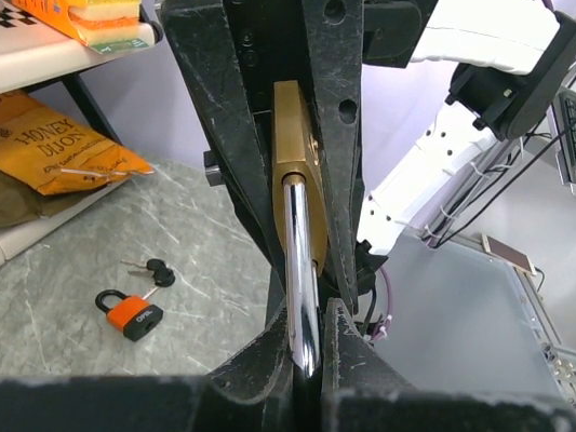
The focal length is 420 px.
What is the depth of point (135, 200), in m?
0.620
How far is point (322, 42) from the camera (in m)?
0.140
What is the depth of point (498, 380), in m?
0.686
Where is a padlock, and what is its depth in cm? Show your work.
Pixel: (134, 315)
Edges: (96, 296), (152, 327)
Apparent size = √((152 - 96)² + (327 - 296)²) = 64 px
Actual size ≈ 7.6 cm
Depth = focal length × actual size / apparent size = 420 × 7.6 / 64 = 49.9 cm
